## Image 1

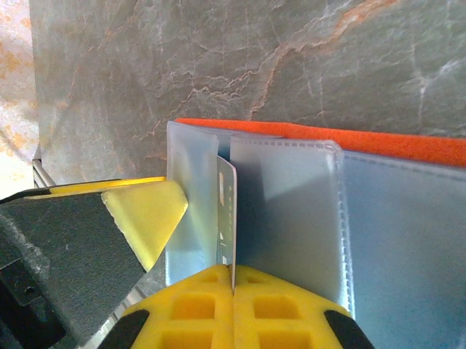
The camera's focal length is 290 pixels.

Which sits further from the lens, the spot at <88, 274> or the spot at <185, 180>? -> the spot at <185, 180>
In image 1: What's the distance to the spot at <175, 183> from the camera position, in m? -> 0.137 m
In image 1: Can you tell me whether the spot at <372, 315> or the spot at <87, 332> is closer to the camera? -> the spot at <372, 315>
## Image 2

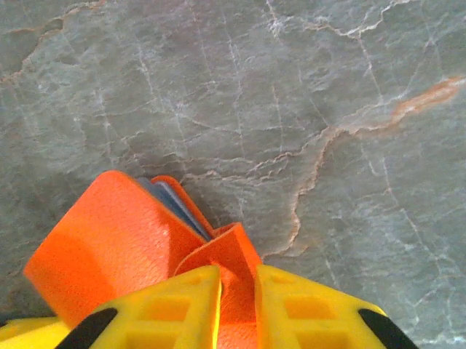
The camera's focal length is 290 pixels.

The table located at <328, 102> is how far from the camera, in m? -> 0.096 m
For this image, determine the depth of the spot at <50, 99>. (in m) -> 0.116 m
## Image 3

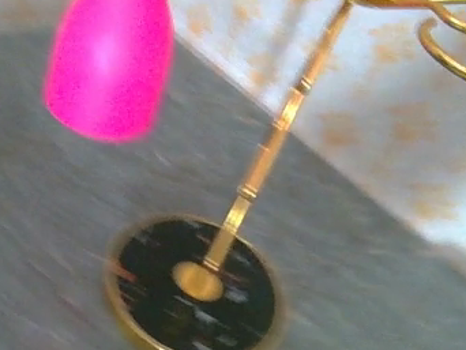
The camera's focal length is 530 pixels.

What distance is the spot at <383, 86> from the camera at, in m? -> 0.660 m
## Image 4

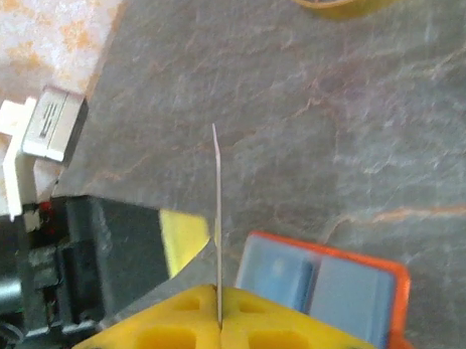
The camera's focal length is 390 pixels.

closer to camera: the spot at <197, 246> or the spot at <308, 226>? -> the spot at <197, 246>
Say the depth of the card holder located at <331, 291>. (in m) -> 0.218 m
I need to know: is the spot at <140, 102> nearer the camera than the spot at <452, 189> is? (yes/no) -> no
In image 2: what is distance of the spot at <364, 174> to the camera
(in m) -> 0.097 m
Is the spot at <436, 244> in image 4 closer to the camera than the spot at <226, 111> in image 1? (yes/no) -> no
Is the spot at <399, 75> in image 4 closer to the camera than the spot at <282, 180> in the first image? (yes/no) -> no
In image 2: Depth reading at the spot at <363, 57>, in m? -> 0.093 m
